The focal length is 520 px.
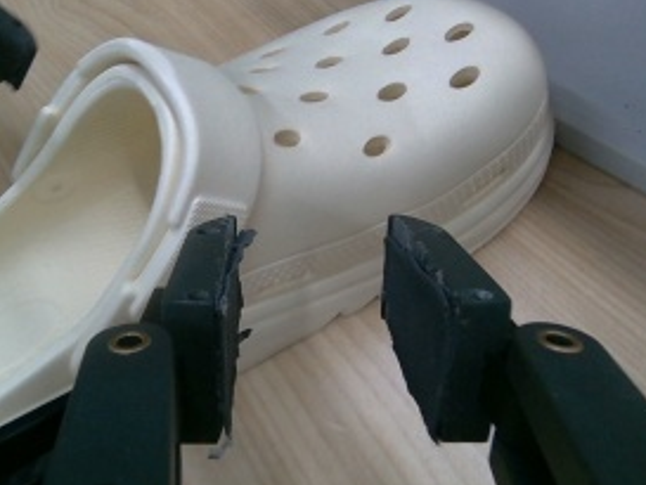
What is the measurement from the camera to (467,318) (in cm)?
7.5

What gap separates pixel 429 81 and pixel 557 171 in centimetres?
8.3

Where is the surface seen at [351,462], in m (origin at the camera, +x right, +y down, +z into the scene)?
(0.009, 0.071, 0.169)

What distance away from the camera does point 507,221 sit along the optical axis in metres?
0.197

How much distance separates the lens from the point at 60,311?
0.176 m

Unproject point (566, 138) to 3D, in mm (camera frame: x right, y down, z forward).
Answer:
(96, -42, 214)

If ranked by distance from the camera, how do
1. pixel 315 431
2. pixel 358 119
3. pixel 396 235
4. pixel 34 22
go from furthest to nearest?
1. pixel 34 22
2. pixel 315 431
3. pixel 358 119
4. pixel 396 235

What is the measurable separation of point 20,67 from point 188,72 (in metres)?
0.089

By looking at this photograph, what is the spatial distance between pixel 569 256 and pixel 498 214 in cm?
3.0

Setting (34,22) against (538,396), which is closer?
(538,396)

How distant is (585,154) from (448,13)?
0.082 metres

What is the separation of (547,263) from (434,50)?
8.6cm

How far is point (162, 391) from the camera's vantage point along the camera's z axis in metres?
0.060

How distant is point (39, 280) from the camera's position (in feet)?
0.595

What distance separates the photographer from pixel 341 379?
0.598 ft

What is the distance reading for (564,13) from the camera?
0.805 feet

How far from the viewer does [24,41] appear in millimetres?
167

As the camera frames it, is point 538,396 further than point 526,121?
No

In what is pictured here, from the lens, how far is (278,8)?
0.295 metres

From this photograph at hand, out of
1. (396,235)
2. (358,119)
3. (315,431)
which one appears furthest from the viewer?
(315,431)

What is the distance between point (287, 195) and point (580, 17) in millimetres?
187

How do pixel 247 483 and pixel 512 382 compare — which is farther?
pixel 247 483

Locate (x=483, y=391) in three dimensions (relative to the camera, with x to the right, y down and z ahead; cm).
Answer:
(2.4, 2.2, 8.0)
